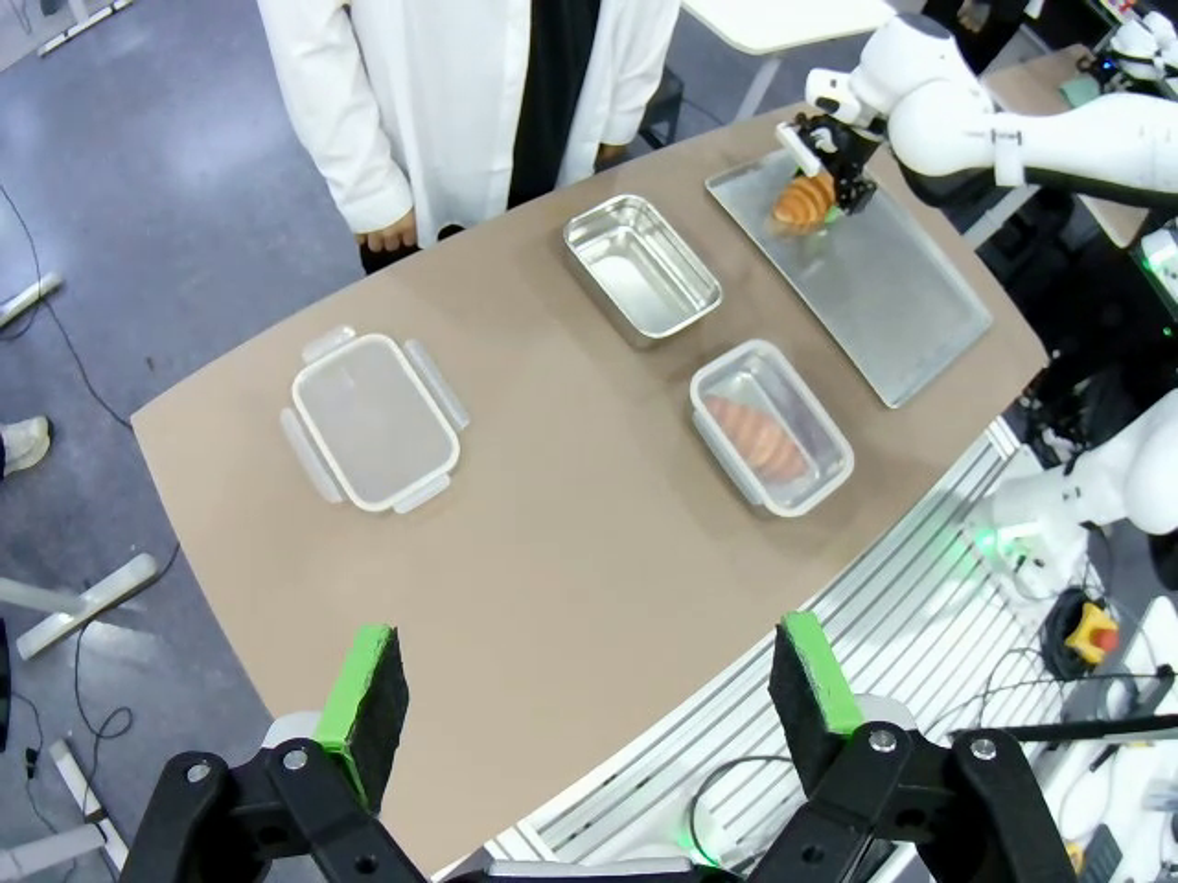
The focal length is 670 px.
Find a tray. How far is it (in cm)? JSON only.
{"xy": [873, 276], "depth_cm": 89.1}
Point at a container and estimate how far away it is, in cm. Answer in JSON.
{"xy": [645, 276], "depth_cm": 81.3}
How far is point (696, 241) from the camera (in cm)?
84.8
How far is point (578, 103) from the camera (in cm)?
78.0
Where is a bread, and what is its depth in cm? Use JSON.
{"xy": [755, 433], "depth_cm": 76.3}
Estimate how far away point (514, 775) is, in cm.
60.1
